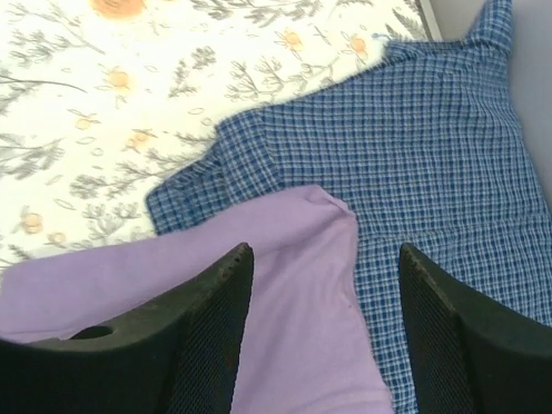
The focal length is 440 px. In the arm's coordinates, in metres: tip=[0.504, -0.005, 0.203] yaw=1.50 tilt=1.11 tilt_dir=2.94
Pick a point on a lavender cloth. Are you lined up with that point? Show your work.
Lavender cloth: pixel (312, 396)
Going straight down, the gripper lands at: (269, 273)
Error right in the picture ≈ 0.032 m
Error up in the picture ≈ -0.080 m
Picture right, in the arm's axes = (cos(yaw), sin(yaw)) = (cos(1.50), sin(1.50)) = (0.071, 0.997)
Picture up, in the arm's axes = (-sin(yaw), cos(yaw)) = (-0.997, 0.071)
Move = error right × picture right + error up × picture up = 0.032 × (0.071, 0.997) + (-0.080) × (-0.997, 0.071) = (0.082, 0.026) m
New position = tip + move = (0.504, -0.005) + (0.082, 0.026) = (0.586, 0.021) m
Length of the move = √(0.082² + 0.026²) = 0.086 m
Lined up (within 0.02 m)? 0.086 ≥ 0.02, so no
